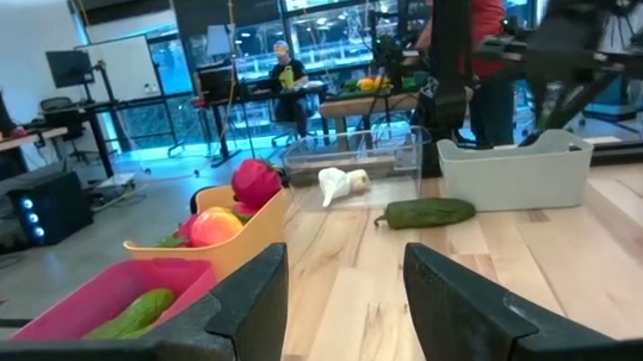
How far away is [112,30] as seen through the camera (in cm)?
433.7

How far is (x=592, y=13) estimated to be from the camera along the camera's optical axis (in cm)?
39.0

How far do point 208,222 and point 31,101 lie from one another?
466.3 cm

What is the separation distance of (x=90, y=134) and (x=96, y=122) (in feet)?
1.15

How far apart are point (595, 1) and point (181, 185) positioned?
4.34 metres

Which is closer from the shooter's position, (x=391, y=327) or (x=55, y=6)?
(x=391, y=327)

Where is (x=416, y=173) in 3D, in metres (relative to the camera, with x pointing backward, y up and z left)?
(-0.697, 0.012, -0.170)

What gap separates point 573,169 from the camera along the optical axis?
515mm

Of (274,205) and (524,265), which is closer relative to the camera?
(524,265)

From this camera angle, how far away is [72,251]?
2998mm

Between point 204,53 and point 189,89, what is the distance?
0.45 metres

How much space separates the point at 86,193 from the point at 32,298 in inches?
69.63

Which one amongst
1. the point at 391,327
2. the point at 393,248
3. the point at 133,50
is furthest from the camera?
the point at 133,50

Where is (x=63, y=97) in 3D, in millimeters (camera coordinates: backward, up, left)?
(-4081, 898, 2776)

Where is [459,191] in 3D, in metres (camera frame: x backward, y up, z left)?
(-0.558, -0.016, -0.197)

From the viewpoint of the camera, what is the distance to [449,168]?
0.55 meters

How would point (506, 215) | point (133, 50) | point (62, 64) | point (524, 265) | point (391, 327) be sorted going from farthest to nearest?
point (133, 50) > point (62, 64) > point (506, 215) > point (524, 265) > point (391, 327)

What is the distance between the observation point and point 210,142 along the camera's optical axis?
445.0cm

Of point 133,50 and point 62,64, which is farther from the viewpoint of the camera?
point 133,50

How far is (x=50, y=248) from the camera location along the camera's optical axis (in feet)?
10.26

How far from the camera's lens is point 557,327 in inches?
2.41

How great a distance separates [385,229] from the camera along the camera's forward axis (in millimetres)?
556

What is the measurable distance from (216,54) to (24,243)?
8.361ft
